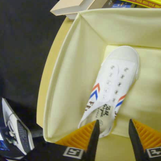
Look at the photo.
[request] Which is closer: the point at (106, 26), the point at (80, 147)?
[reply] the point at (80, 147)
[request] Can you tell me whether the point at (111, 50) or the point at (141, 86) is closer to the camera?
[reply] the point at (141, 86)
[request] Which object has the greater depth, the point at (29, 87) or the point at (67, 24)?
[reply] the point at (29, 87)
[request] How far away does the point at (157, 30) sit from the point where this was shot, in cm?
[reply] 13.8 cm
